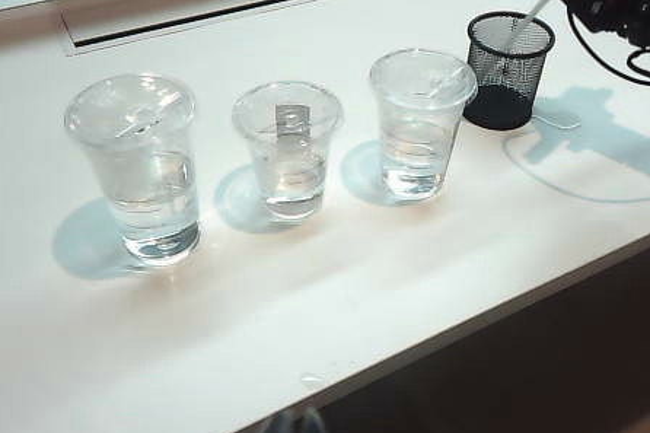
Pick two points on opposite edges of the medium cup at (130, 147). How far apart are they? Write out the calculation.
Actual size ≈ 15.5 cm
Edge pixels: (127, 74), (135, 255)
Apparent size = √((135 − 127)² + (255 − 74)²) = 181 px
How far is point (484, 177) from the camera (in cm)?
68.0
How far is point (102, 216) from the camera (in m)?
0.62
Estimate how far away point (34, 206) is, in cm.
63.2
